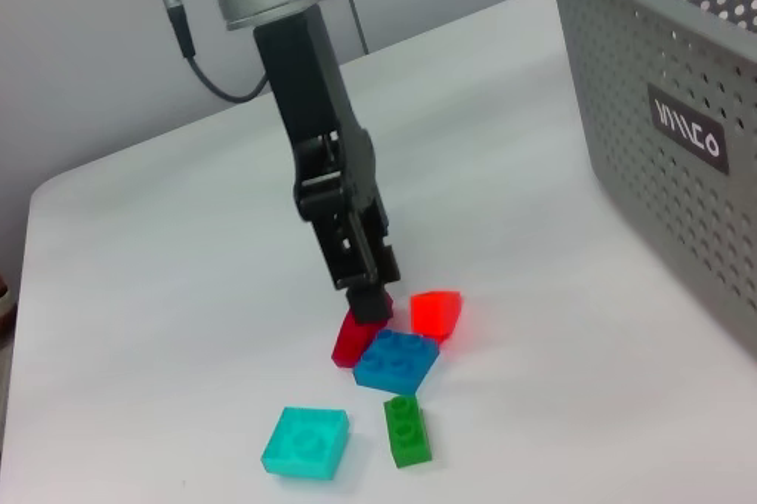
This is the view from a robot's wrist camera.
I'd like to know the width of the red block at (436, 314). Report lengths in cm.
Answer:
2.5 cm.
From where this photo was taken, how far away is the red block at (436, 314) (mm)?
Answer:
450 mm.
